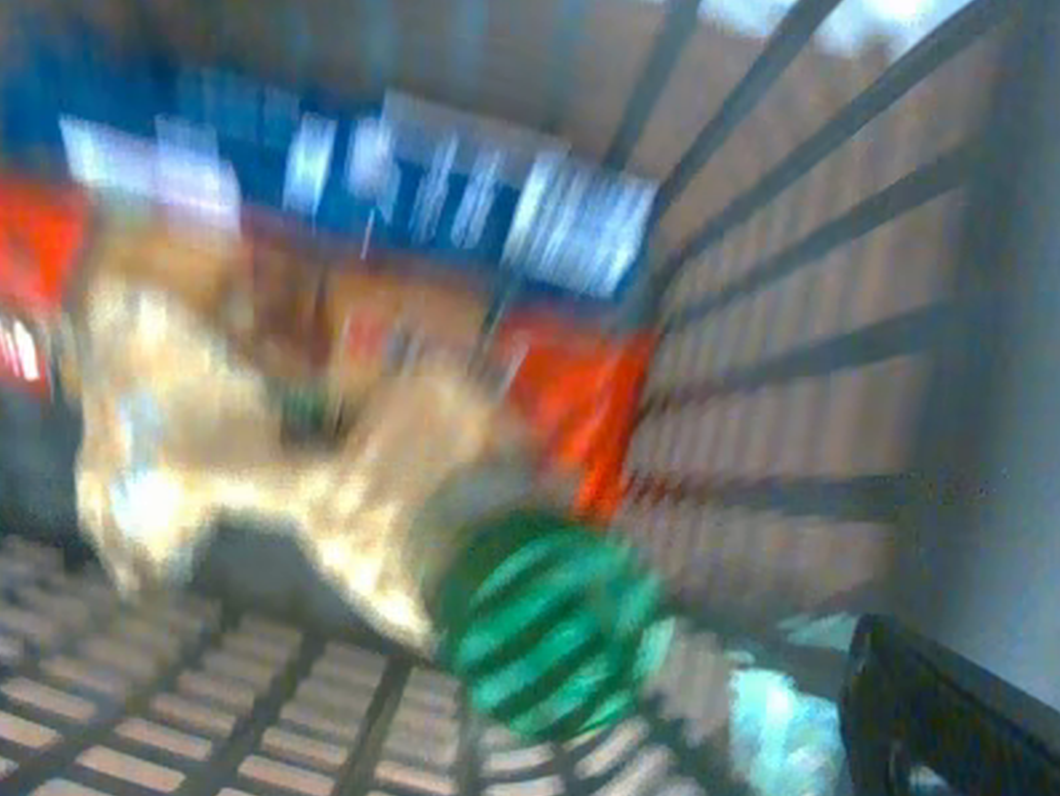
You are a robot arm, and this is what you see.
Prompt: Measure the width of the green lid at column 551, row 623 from the image.
Response: 6.9 centimeters

Prompt: Tell me how far into the scene the container at column 813, row 38 sits, measured from the camera.
Response: 23.5 centimeters

